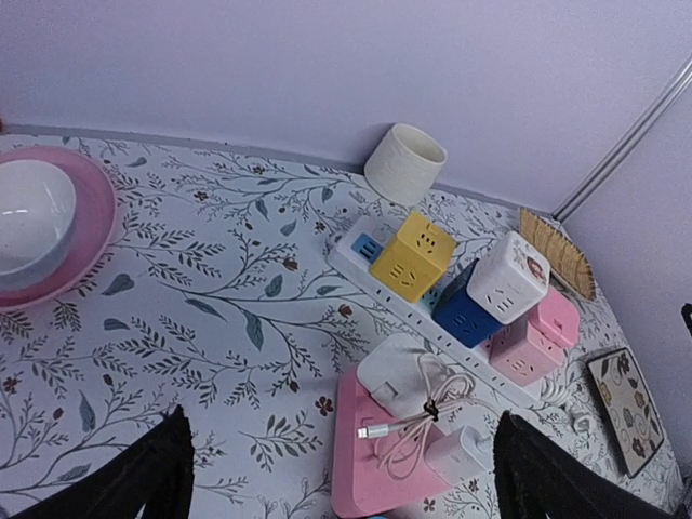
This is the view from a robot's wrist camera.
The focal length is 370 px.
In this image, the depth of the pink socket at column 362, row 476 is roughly 227 mm.
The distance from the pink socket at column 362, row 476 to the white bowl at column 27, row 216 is 342 mm.
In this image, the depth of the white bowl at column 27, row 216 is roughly 236 mm.
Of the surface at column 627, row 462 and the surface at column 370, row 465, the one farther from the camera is the surface at column 627, row 462.
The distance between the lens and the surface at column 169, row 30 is 331 mm.
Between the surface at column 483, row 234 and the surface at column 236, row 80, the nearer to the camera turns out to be the surface at column 236, row 80.
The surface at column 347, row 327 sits 362 mm from the camera.
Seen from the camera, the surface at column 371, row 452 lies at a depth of 244 mm.
